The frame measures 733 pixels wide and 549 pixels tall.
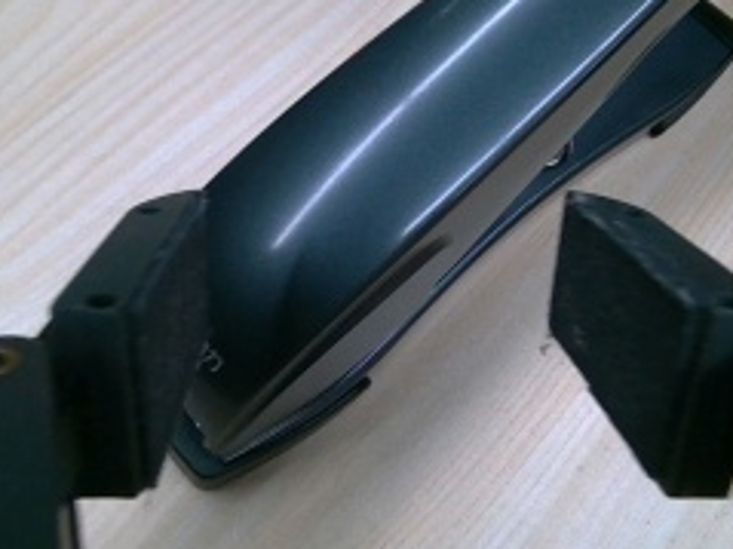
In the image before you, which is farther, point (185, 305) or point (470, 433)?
point (470, 433)

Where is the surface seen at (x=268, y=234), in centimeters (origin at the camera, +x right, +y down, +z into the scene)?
(-1.9, -0.8, 12.9)

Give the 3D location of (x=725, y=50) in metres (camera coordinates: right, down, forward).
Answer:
(0.121, -0.076, 0.226)

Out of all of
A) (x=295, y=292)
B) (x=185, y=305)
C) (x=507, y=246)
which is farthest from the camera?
(x=507, y=246)

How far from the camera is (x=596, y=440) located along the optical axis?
7.27 inches

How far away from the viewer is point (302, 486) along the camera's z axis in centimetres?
17.1

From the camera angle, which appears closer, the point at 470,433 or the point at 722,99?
the point at 470,433

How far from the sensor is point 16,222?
0.618 feet

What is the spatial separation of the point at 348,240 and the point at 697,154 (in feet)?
0.50

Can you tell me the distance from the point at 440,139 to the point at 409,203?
0.046 feet

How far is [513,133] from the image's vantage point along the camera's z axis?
5.07 inches

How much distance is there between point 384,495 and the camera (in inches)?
6.79

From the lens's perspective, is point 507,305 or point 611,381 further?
point 507,305

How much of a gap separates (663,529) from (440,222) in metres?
0.11

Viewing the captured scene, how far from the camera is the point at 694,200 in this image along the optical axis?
218 millimetres

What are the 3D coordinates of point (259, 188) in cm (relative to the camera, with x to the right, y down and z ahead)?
(-2.2, -1.7, 13.2)

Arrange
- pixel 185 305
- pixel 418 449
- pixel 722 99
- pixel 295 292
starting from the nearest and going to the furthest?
pixel 185 305
pixel 295 292
pixel 418 449
pixel 722 99

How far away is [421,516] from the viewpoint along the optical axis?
172mm

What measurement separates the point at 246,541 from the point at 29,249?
0.10m

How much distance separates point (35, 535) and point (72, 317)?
26 millimetres

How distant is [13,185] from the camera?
193 mm

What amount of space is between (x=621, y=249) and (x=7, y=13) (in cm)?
21.8

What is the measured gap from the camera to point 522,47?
13.0 centimetres
